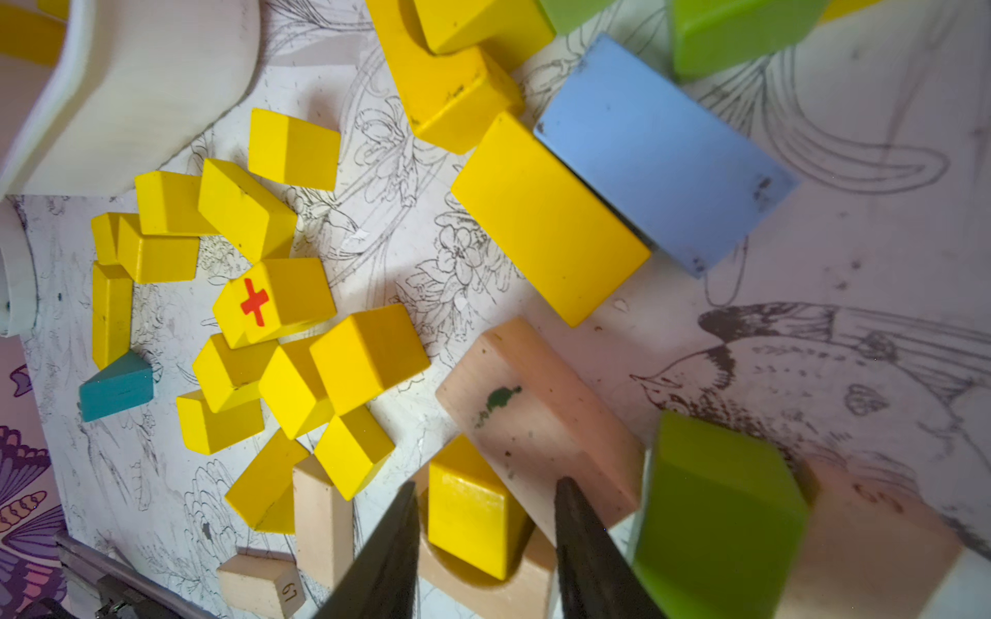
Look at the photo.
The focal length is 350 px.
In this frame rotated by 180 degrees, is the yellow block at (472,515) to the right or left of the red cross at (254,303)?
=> left
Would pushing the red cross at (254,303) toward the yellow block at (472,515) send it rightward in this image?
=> yes
